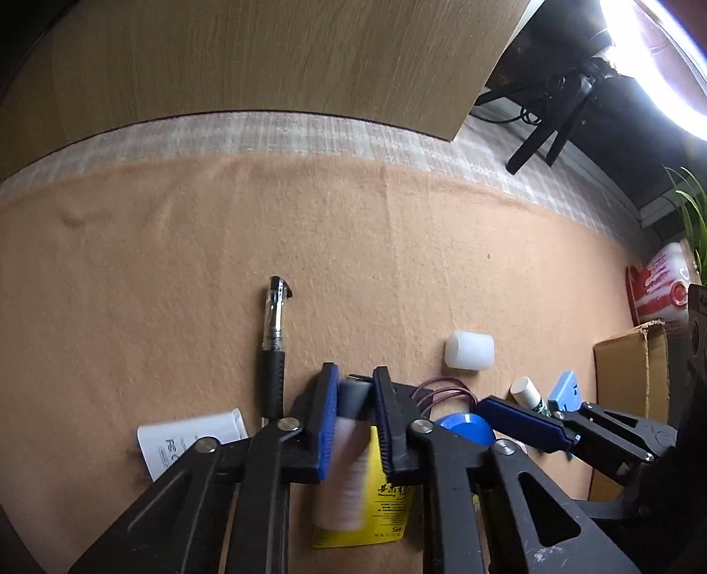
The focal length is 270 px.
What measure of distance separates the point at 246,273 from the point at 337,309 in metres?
0.05

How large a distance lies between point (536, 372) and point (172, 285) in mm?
240

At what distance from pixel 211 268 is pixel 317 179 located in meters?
0.08

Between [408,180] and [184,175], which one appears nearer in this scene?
[184,175]

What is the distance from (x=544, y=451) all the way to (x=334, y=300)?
14.1 centimetres

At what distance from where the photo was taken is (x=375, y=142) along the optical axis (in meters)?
0.19

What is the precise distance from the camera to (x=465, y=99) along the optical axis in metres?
0.17

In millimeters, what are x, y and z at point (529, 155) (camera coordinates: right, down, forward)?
(187, -154, 215)

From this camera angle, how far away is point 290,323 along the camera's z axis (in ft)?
0.42

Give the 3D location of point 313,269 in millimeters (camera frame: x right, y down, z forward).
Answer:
(-21, -16, 139)

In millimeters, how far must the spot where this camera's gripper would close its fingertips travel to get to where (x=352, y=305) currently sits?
33

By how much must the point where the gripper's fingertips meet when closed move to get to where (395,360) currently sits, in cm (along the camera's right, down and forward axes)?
(2.1, -0.3, 0.6)

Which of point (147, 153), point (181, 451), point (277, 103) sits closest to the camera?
point (181, 451)

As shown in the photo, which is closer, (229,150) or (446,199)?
(229,150)

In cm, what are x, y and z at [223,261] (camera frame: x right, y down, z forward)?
(-6.7, -2.0, 12.7)

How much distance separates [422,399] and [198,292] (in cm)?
12.7

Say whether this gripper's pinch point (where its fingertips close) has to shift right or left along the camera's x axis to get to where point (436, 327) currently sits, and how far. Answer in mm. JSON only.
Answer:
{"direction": "right", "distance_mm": 47}

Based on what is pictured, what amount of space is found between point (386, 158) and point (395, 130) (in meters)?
0.04

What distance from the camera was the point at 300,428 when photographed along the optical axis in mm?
77

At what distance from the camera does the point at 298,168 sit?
0.508 ft

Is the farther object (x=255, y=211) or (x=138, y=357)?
(x=255, y=211)

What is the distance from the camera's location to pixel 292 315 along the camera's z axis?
0.13 meters

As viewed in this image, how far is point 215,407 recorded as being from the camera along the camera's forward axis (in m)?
0.11

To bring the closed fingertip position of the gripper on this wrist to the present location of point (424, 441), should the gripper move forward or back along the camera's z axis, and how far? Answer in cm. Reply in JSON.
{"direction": "back", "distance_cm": 6.0}

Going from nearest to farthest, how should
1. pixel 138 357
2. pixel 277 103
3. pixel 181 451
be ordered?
pixel 181 451 < pixel 138 357 < pixel 277 103

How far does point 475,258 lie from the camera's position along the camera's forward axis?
0.17m

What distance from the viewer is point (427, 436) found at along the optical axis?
7.1 centimetres
